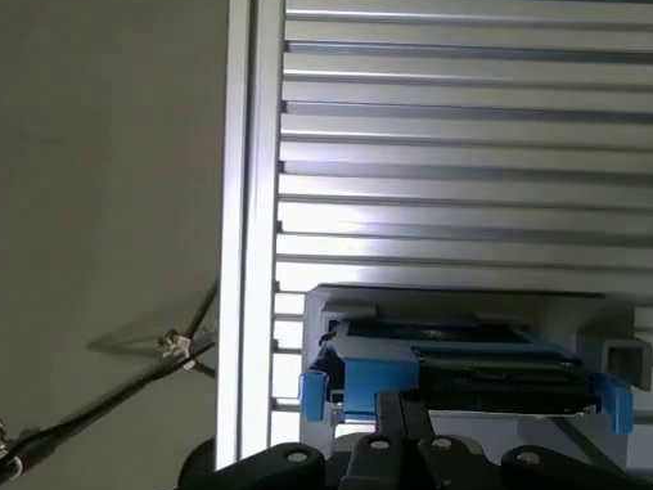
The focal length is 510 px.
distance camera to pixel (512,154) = 33.0 cm
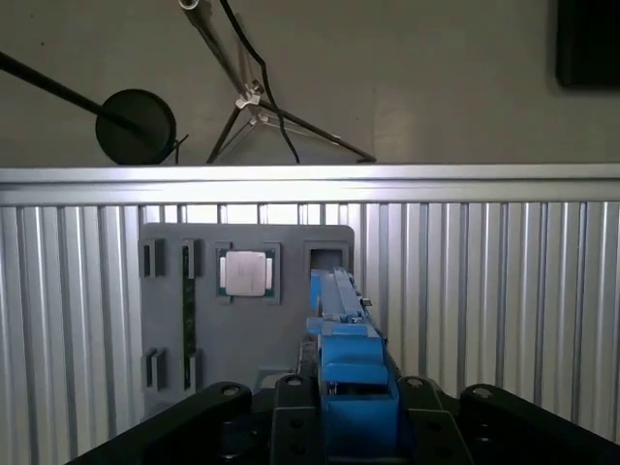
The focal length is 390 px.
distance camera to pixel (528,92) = 119.0 cm
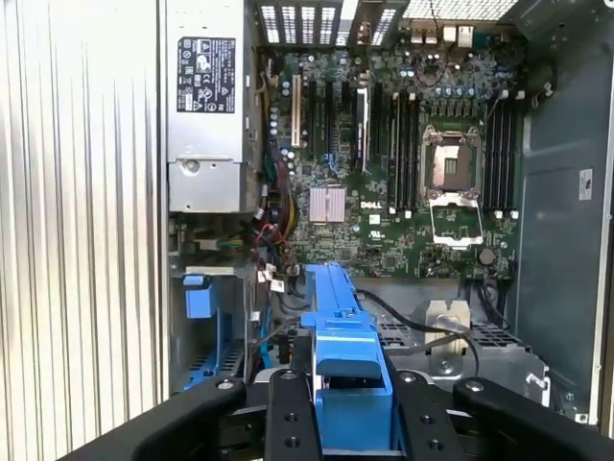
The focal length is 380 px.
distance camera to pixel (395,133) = 48.0 cm
